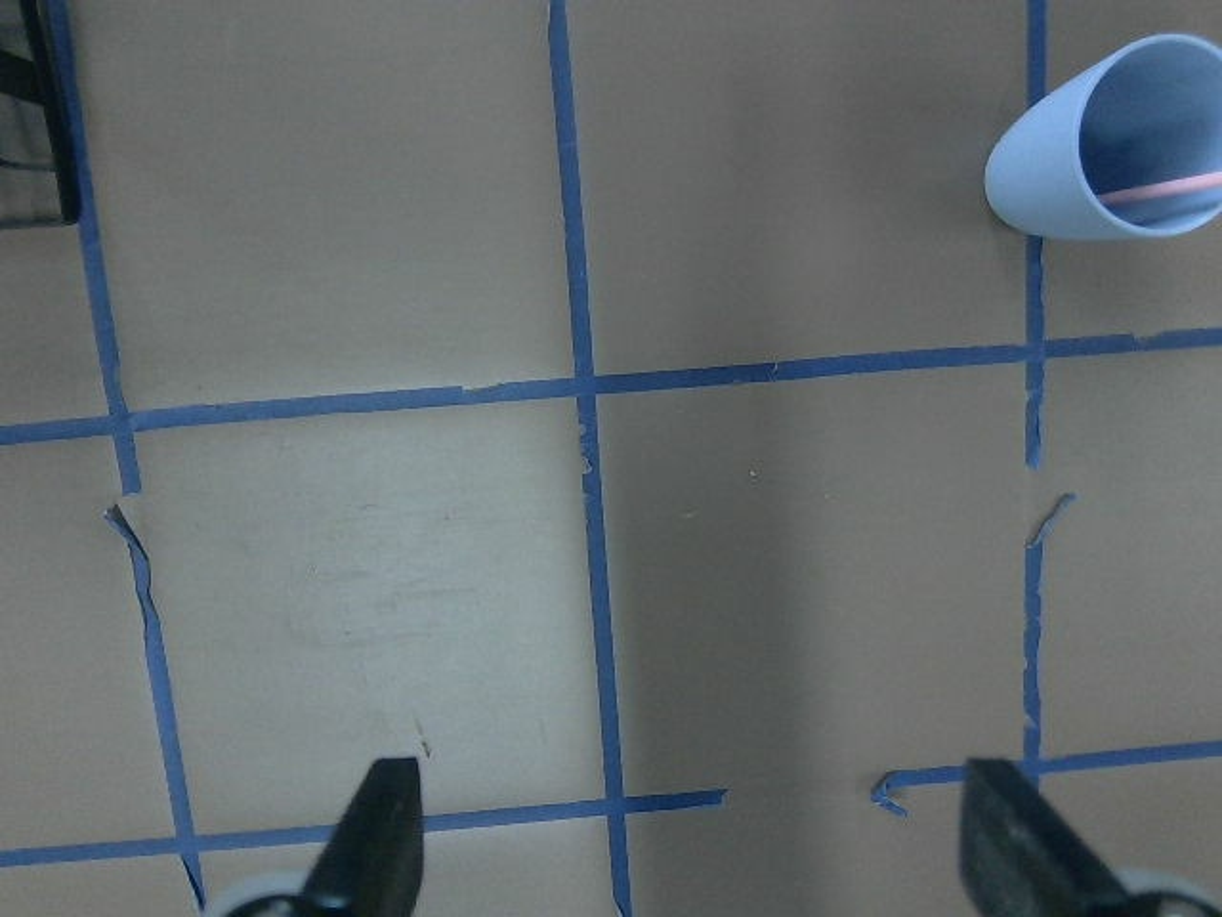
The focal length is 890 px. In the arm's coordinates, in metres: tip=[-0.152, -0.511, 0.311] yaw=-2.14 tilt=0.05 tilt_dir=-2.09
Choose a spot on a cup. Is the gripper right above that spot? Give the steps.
Cup: at (1135, 123)
Going straight down, the gripper lands at: (614, 504)
Gap right in the picture ~ 0.246 m
Gap up in the picture ~ 0.182 m
Picture right, in the arm's axes = (cos(yaw), sin(yaw)) = (cos(-2.14), sin(-2.14)) = (-0.539, -0.842)
Picture up, in the arm's axes = (-sin(yaw), cos(yaw)) = (0.842, -0.539)
Move = gap right * picture right + gap up * picture up = 0.246 * (-0.539, -0.842) + 0.182 * (0.842, -0.539) = (0.021, -0.305) m
Target = tip + move = (-0.152, -0.511) + (0.021, -0.305) = (-0.131, -0.816) m
Length of the move = sqrt(0.021**2 + (-0.305)**2) = 0.306 m
Lined up (within 0.02 m)? 0.306 >= 0.02, so no
